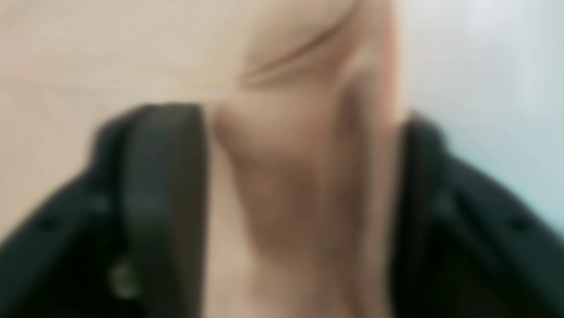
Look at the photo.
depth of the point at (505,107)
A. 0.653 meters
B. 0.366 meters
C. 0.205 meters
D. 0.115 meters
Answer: D. 0.115 meters
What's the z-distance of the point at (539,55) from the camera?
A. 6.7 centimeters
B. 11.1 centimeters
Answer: B. 11.1 centimeters
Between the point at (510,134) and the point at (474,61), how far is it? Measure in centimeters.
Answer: 1.8 centimeters.
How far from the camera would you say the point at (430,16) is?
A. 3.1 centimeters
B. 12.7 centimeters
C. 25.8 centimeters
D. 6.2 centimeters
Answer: B. 12.7 centimeters
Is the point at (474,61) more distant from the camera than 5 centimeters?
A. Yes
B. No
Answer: A. Yes
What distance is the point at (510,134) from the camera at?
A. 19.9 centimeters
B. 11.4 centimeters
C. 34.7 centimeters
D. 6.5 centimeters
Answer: B. 11.4 centimeters
